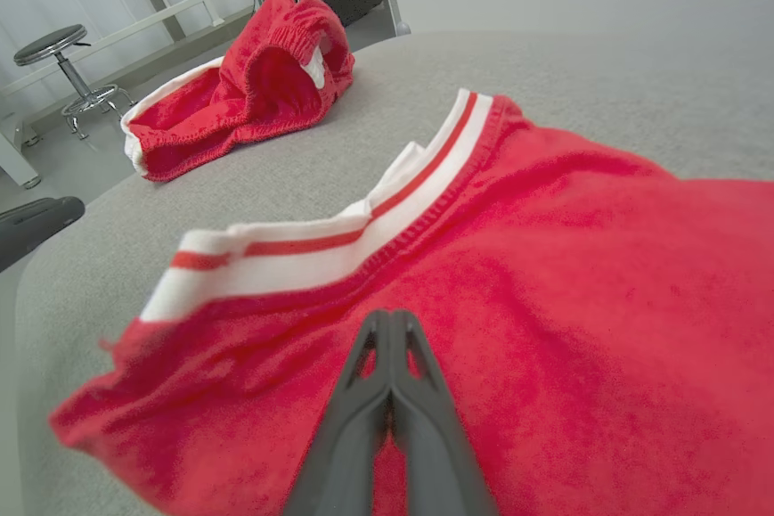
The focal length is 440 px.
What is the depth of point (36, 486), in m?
0.168
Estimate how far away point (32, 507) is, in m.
0.162
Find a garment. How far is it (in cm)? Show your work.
Location: (260, 94)
Endpoints: (147, 178), (338, 21)
Size in pixels = √((338 − 147)² + (178 − 21)²) = 247 px
True size ≈ 18.5 cm
Depth = focal length × true size ÷ size in pixels = 440 × 18.5 ÷ 247 = 33.0 cm
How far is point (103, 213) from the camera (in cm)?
31.9
